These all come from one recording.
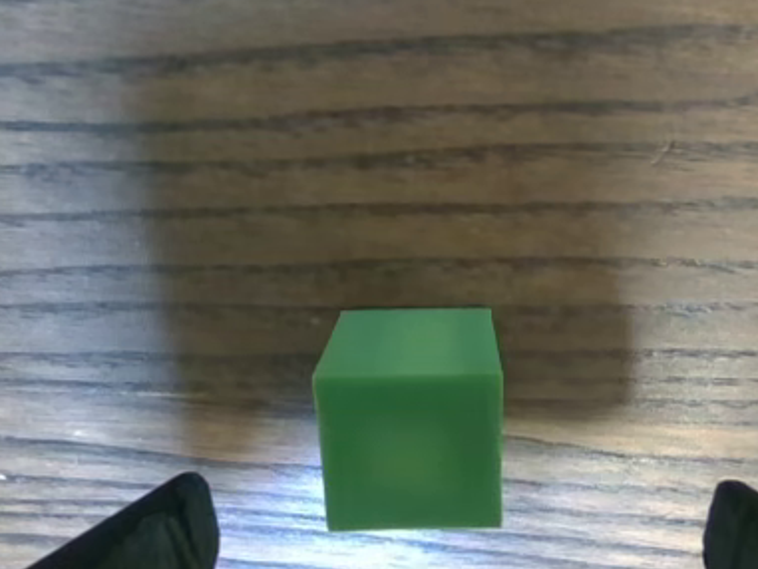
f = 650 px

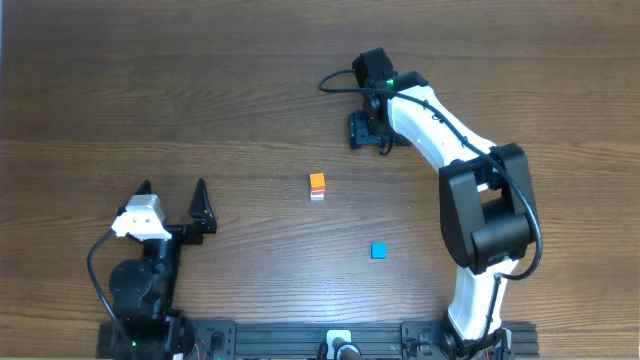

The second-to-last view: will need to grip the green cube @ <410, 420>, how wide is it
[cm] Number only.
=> 2.6
